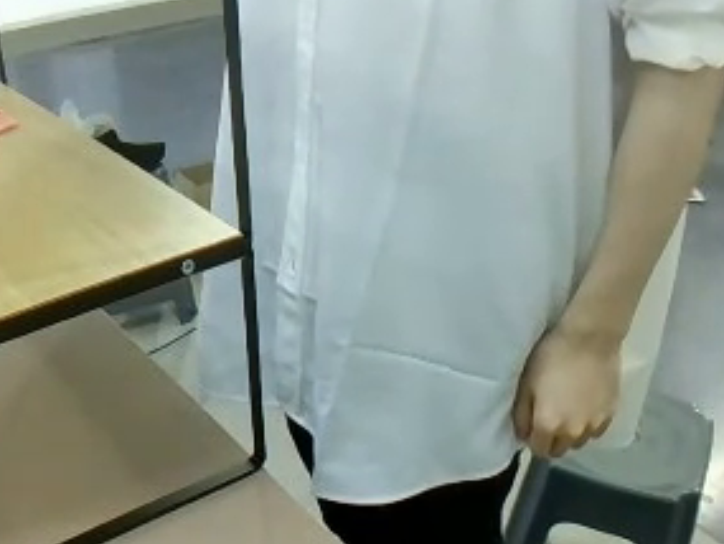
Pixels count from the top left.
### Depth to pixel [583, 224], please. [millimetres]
644

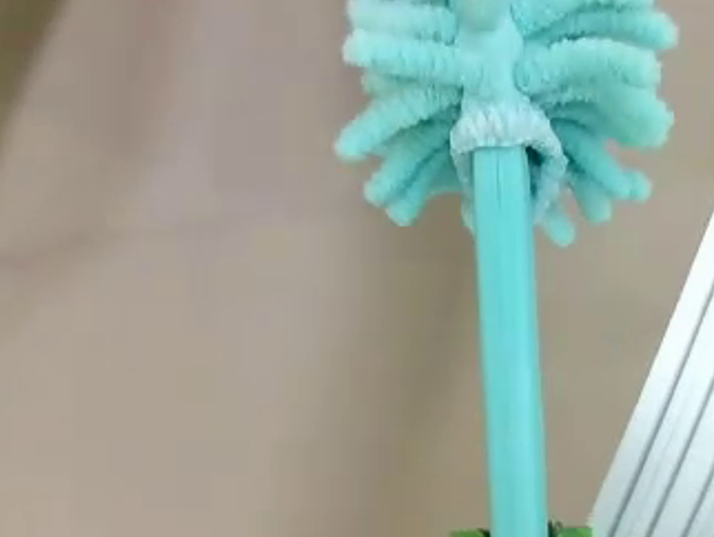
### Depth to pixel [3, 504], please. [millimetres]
450

